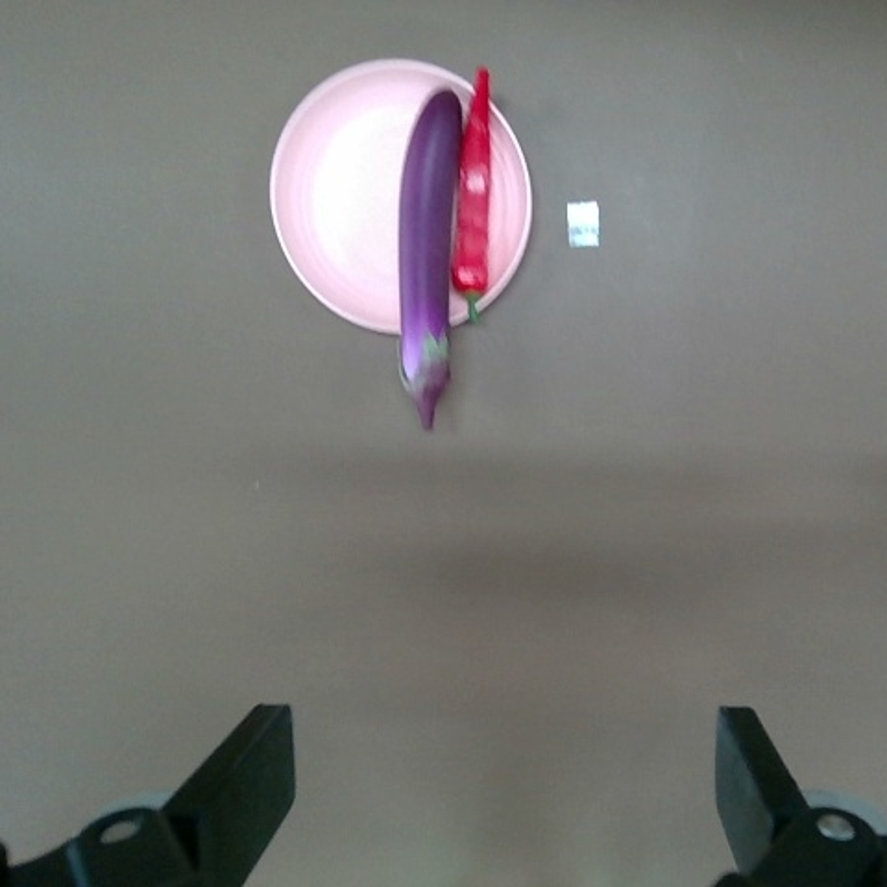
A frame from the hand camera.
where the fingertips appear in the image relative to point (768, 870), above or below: above
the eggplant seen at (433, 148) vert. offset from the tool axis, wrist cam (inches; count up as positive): +9.7
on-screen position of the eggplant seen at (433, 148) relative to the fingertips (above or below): above
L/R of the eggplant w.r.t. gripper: left
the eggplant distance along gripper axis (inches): 14.4
